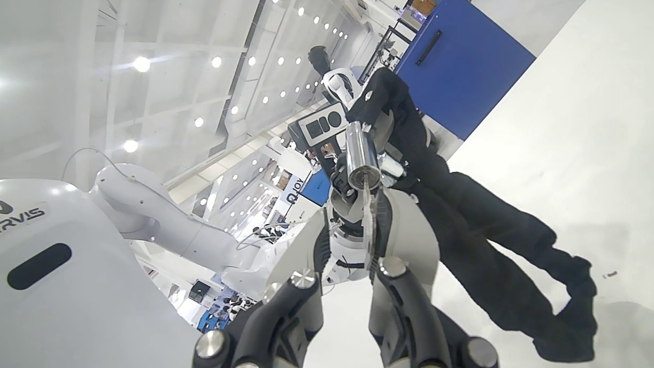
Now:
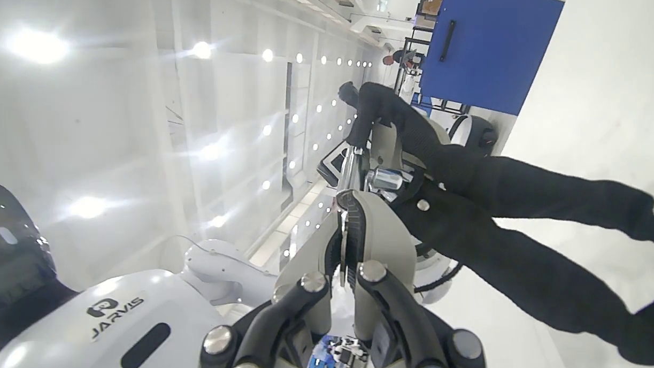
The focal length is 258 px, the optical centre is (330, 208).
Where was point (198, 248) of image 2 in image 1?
[115, 170]
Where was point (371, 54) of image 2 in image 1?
[350, 27]
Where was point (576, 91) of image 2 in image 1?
[516, 135]
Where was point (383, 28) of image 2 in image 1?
[370, 5]
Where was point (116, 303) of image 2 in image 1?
[10, 208]
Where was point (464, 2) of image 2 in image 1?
[453, 18]
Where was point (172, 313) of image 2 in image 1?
[76, 236]
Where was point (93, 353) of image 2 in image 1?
out of view
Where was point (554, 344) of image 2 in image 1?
hidden
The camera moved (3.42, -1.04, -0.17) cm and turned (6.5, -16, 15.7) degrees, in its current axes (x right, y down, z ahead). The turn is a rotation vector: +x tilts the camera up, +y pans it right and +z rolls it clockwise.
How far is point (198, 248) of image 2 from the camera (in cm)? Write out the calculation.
Same point in image 1: (115, 170)
Lens distortion: too large to triangulate
Estimated depth ≈ 56.5 cm
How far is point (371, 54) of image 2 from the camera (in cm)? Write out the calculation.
Same point in image 1: (350, 27)
Lens distortion: small
Without the rotation = (350, 27) rotated by (-6.5, 16, -15.7) degrees = (375, 54)
Shift in x = 375 - 371 = 4 px, too small to triangulate
Estimated depth ≈ 581.4 cm
